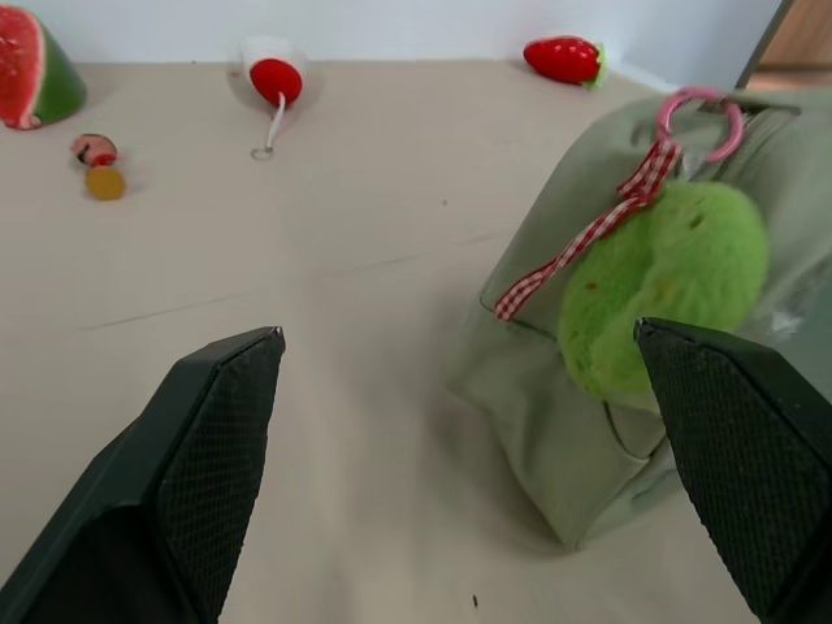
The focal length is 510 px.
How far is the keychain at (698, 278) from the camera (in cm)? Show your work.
Real span ≈ 4.4 cm
Opposite edges: (614, 209), (745, 318)
Apparent span = √((745 - 614)² + (318 - 209)²) = 170 px
Distance = focal length · real span / apparent span = 510 · 4.4 / 170 = 13.2 cm
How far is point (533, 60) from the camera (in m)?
0.712
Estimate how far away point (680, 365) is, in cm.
8.8
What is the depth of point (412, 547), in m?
0.191
